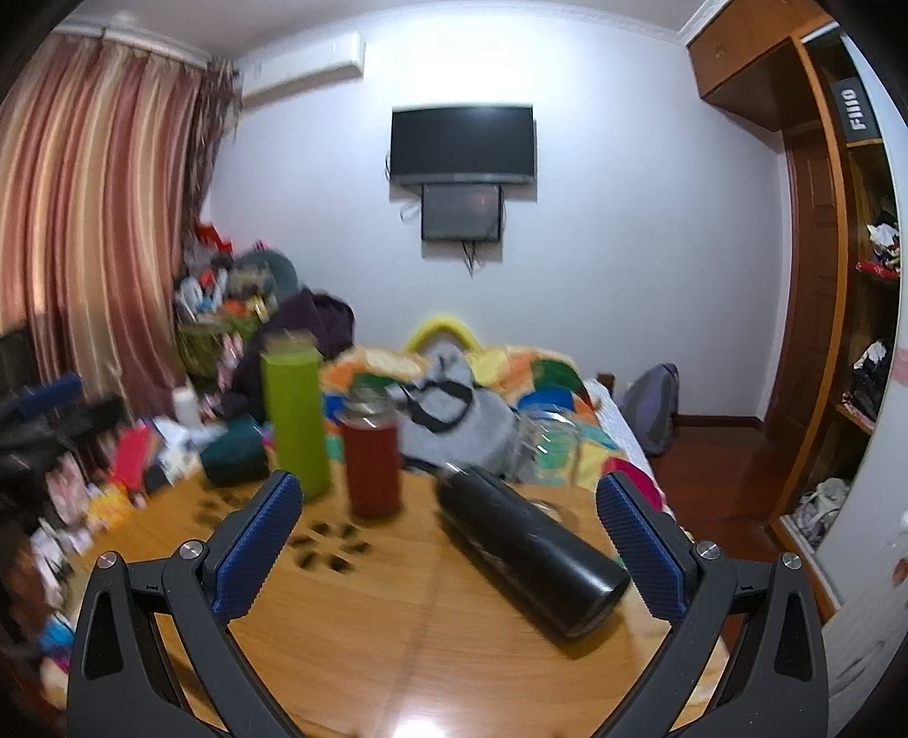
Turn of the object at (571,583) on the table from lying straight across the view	58 degrees
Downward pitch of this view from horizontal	13 degrees
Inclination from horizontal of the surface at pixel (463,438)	19 degrees
